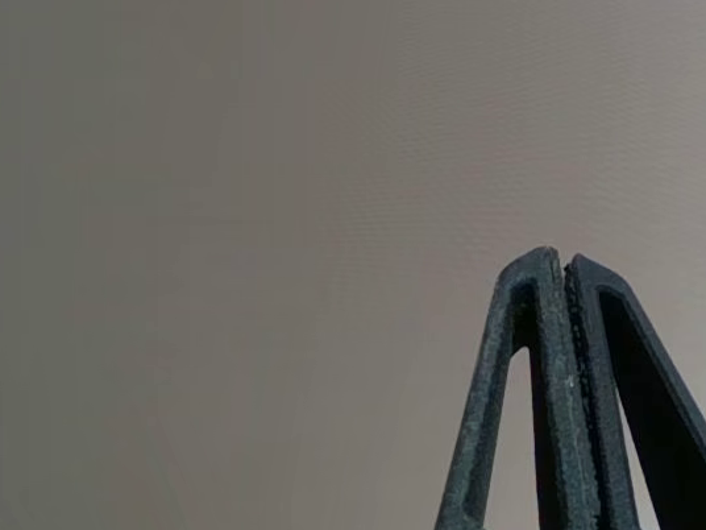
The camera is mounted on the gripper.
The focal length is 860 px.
From where the picture was taken, the spot at pixel (x=182, y=69) is about 49.4 cm away.
Out of the spot at pixel (x=299, y=61) and the spot at pixel (x=250, y=518), closest to the camera is the spot at pixel (x=299, y=61).
Along the optical axis, the spot at pixel (x=24, y=266) is offset behind the spot at pixel (x=590, y=45) by 10.3 cm.
In this image, the depth of the spot at pixel (x=416, y=259) is roughly 56.5 cm.
The range from the camera to the spot at pixel (x=426, y=321) is 59.5 cm.
